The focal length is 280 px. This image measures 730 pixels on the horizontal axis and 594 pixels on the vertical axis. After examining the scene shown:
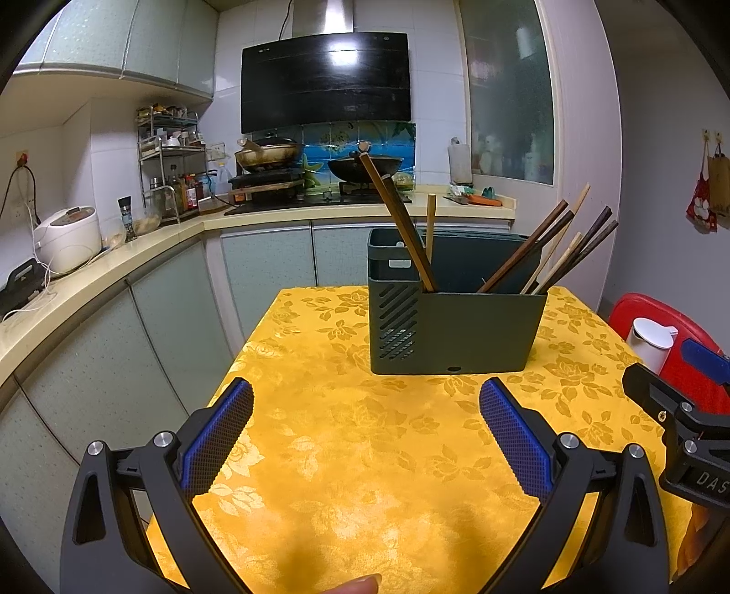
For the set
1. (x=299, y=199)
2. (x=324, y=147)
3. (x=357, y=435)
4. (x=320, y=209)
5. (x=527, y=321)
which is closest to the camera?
(x=357, y=435)

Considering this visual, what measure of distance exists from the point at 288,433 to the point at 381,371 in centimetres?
13.8

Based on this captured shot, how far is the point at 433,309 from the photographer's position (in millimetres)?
295

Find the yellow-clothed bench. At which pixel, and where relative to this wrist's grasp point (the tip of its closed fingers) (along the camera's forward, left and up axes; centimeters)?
(365, 457), offset (10.8, -0.2, -11.0)

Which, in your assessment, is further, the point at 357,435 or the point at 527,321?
the point at 527,321

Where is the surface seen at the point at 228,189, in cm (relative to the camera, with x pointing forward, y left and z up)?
(129.5, 72.6, 60.9)

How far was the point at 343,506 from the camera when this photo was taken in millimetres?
191

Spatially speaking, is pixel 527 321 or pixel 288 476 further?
pixel 527 321

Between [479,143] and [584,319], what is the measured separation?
1.131 meters

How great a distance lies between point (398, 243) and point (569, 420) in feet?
0.992

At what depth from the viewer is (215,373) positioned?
1.040 meters

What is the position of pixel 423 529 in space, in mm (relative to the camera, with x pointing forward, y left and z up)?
(168, -48, -180)

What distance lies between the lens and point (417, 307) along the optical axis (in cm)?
29.6

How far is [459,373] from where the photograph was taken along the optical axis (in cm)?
33.7

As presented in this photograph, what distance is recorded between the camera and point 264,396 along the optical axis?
313 millimetres

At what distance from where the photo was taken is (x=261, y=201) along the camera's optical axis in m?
1.127

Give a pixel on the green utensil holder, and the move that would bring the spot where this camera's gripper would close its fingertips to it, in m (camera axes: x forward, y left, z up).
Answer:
(456,331), offset (0.176, -0.105, 0.003)

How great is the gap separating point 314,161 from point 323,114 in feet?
0.911

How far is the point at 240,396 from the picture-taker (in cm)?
9.4
